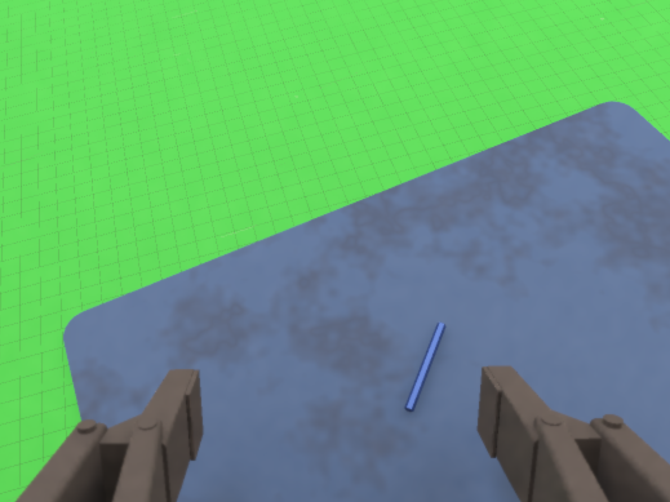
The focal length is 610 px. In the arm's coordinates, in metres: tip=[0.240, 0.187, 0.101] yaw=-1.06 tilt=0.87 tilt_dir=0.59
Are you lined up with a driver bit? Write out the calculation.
Driver bit: pixel (425, 368)
Going straight down, the gripper lands at: (343, 424)
Offset right in the picture ≈ 0.029 m
Offset up in the picture ≈ 0.018 m
Picture right, in the arm's axes = (cos(yaw), sin(yaw)) = (cos(-1.06), sin(-1.06)) = (0.489, -0.872)
Picture up, in the arm's axes = (-sin(yaw), cos(yaw)) = (0.872, 0.489)
Move = offset right × picture right + offset up × picture up = 0.029 × (0.489, -0.872) + 0.018 × (0.872, 0.489) = (0.030, -0.016) m
Target = tip + move = (0.240, 0.187) + (0.030, -0.016) = (0.270, 0.171) m
Length of the move = √(0.030² + (-0.016)²) = 0.034 m
Lined up (within 0.02 m)? 0.034 ≥ 0.02, so no
